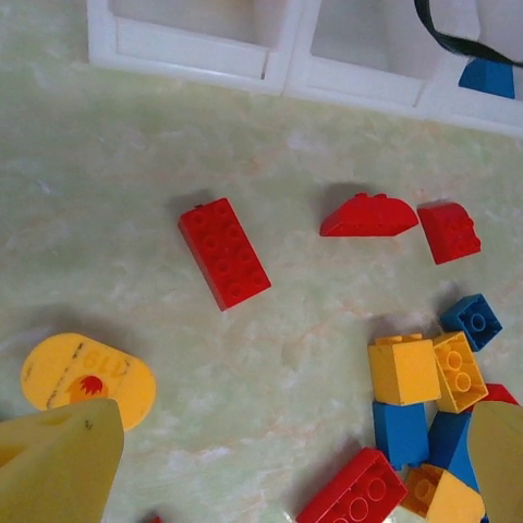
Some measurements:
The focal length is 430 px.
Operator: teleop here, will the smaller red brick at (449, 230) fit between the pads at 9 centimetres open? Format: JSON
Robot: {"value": true}
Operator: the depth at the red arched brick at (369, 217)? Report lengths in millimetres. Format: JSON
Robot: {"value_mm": 290}
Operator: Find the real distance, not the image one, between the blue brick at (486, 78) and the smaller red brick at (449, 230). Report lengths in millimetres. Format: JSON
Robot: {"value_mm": 143}
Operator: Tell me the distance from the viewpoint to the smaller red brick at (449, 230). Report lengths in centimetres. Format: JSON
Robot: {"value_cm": 32.8}
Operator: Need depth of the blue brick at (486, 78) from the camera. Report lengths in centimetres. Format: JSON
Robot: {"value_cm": 36.2}
